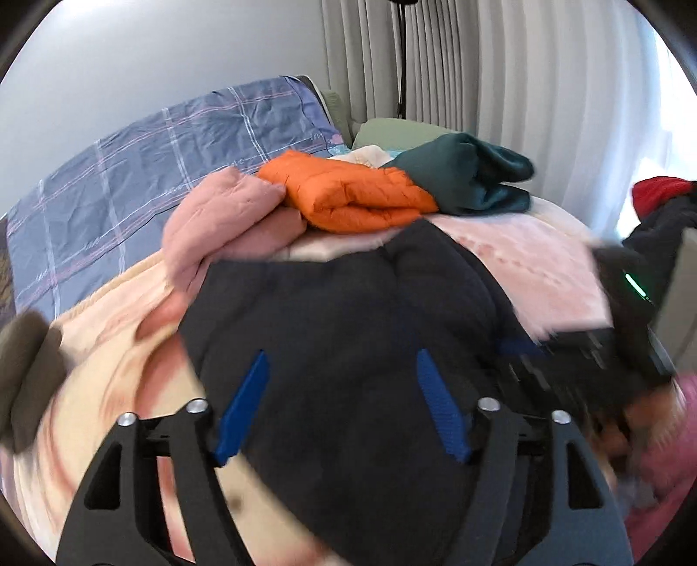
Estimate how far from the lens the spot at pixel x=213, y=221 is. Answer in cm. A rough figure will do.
~32 cm
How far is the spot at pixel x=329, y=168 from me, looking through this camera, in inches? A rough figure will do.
~15 in
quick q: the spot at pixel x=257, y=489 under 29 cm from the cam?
yep
